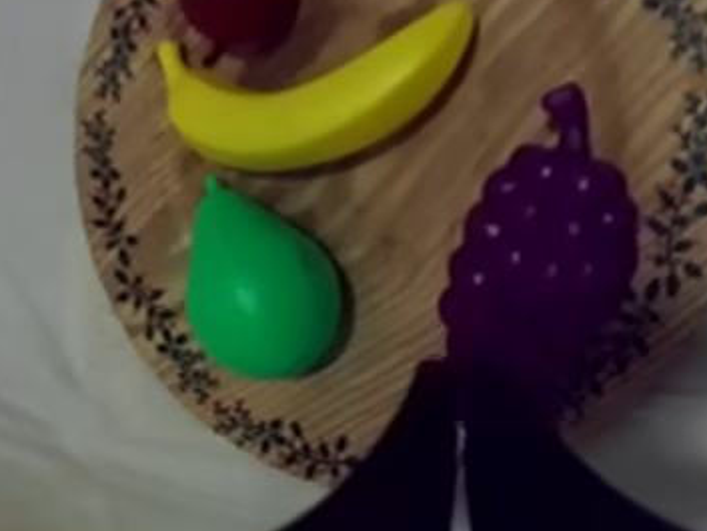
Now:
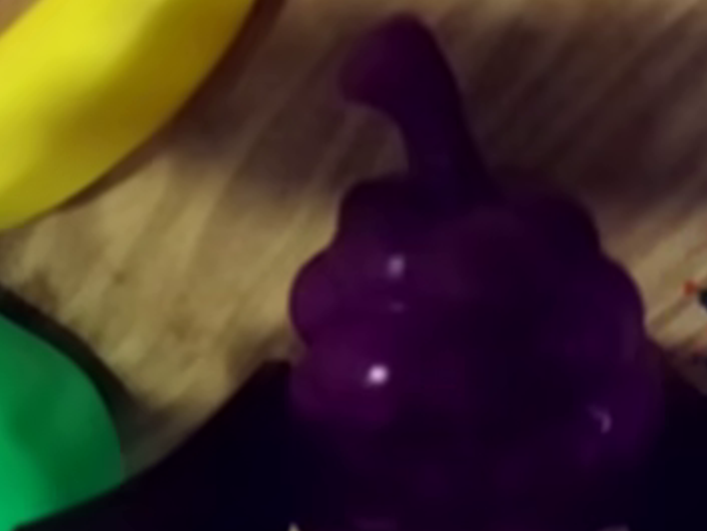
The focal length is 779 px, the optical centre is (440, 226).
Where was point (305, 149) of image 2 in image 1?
[466, 148]
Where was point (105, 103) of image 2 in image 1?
[386, 102]
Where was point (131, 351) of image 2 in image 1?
[355, 254]
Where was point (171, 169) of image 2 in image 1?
[396, 156]
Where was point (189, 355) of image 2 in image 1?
[388, 257]
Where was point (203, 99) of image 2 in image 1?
[420, 121]
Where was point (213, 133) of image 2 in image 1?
[422, 138]
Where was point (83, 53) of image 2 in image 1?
[380, 79]
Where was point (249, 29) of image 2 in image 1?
[446, 90]
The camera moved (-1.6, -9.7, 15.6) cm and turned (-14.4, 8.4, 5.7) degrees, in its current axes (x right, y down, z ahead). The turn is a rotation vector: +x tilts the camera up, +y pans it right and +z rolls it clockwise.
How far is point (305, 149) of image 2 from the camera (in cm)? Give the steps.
Match in image 1: (466, 148)
Lens distortion: small
With the camera's turn undone = (466, 148) rotated by (14.4, -8.4, -5.7) degrees = (330, -57)
Disparity in y = -57 - 149 = -206 px
Pixels from centre = -57 - 226 = -283 px
Depth = (focal length * move down - pixels from centre * move ahead) / disparity = (779 * (-9.7) - (-283) * 15.6) / (-206) = (-7556.3 - (-4414.8)) / (-206) = -3141.5 / (-206) = 15.2 cm
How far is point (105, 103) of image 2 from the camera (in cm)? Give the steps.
Match in image 1: (386, 102)
Lens distortion: too large to triangulate
Estimated depth ≈ 12.1 cm
